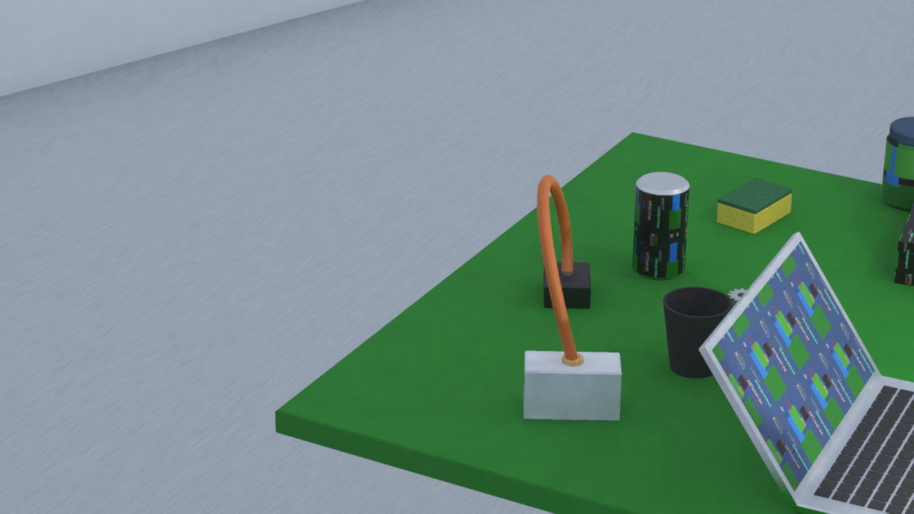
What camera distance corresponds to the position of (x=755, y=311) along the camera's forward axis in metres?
2.461

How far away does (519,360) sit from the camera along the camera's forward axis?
2.683m

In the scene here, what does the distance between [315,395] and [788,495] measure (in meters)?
0.556

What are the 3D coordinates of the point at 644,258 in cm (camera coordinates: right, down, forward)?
(23.3, 0.2, 286.9)

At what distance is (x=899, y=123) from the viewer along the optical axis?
10.062 feet

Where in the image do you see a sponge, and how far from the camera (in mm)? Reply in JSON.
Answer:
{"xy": [754, 205], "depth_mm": 3000}

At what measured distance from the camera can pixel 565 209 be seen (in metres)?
2.797

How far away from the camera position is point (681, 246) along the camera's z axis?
2867 mm

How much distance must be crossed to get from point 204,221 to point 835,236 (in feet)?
7.281

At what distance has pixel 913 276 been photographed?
2864mm

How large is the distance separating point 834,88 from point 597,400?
331.8 cm

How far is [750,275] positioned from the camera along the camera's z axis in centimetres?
289.4

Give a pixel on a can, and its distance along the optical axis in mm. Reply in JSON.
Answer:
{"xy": [660, 225], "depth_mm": 2842}

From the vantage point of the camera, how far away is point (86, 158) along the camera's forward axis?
5.269m

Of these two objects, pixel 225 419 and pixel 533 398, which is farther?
pixel 225 419

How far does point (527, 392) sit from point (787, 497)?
324 millimetres

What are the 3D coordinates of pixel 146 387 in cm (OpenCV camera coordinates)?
(-57.7, 24.2, 429.1)

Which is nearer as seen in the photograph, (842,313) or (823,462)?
(823,462)

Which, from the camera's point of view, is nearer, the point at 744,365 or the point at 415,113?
the point at 744,365
